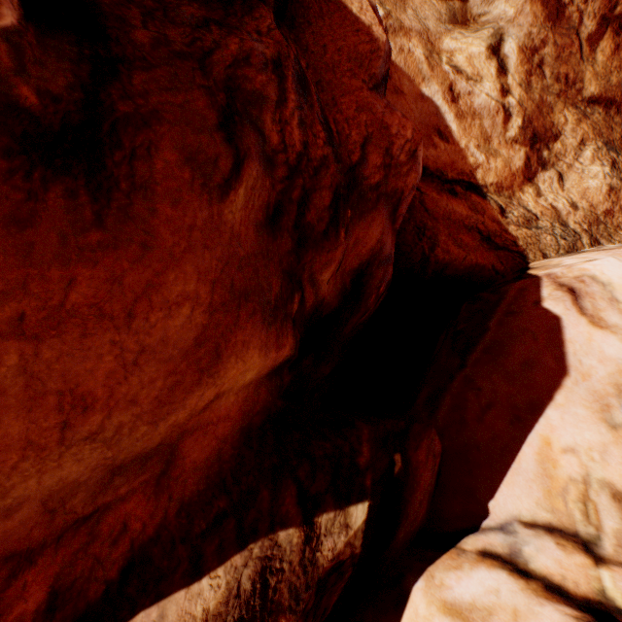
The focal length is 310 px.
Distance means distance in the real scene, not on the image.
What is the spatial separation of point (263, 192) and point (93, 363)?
2059 mm

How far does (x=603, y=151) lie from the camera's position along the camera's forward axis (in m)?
8.61

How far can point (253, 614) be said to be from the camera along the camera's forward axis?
219cm

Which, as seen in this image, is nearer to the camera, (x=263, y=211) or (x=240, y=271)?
(x=240, y=271)

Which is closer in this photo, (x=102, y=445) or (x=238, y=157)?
(x=102, y=445)

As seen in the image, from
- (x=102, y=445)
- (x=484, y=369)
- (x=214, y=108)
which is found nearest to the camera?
(x=102, y=445)

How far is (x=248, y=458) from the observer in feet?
9.68

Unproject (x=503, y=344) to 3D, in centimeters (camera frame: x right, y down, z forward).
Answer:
(342, 60, 552)

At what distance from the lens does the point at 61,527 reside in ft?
6.75

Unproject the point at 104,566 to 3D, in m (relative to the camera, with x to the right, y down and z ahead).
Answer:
(-1.47, 1.81, 2.21)

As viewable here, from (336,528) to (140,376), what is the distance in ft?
6.71

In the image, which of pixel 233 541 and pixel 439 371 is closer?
pixel 233 541

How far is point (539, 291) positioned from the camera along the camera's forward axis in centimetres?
620

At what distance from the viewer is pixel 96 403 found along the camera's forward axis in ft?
6.21

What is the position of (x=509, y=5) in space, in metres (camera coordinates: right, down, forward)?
(4.90, -7.53, 7.66)

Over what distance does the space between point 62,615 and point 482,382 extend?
544 centimetres

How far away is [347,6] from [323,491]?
6.61 metres

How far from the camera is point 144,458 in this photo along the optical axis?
241 centimetres

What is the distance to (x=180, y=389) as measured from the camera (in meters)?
2.29

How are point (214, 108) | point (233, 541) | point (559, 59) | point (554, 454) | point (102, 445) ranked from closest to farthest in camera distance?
point (102, 445) → point (233, 541) → point (214, 108) → point (554, 454) → point (559, 59)

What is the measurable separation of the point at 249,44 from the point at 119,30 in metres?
1.21

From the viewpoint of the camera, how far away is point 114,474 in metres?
2.25

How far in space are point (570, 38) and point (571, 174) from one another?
3357 mm
